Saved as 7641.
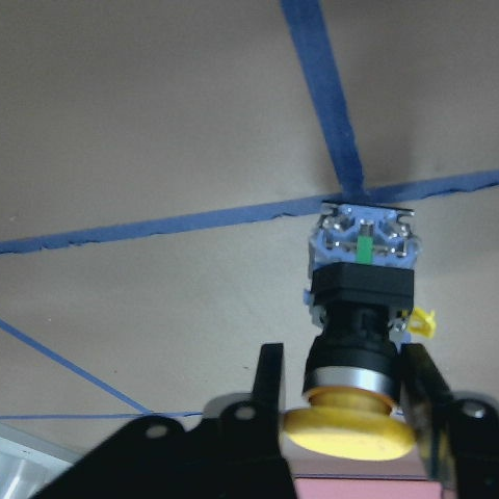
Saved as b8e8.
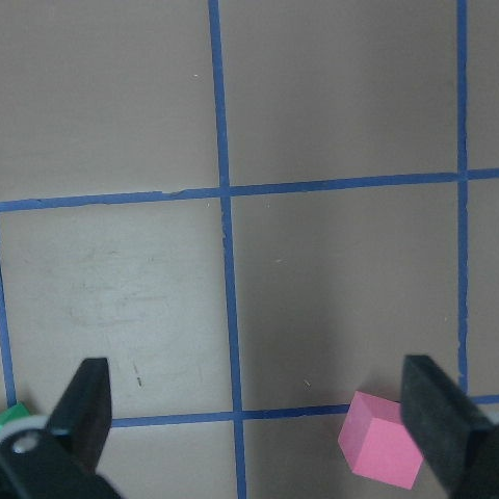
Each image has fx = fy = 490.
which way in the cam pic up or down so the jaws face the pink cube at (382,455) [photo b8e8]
Down.
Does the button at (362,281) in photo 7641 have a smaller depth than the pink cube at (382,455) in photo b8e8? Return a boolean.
True
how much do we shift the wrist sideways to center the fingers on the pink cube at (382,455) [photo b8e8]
Right 13.4 centimetres.
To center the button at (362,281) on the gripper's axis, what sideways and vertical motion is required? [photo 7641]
Right 0.5 centimetres and up 3.0 centimetres.
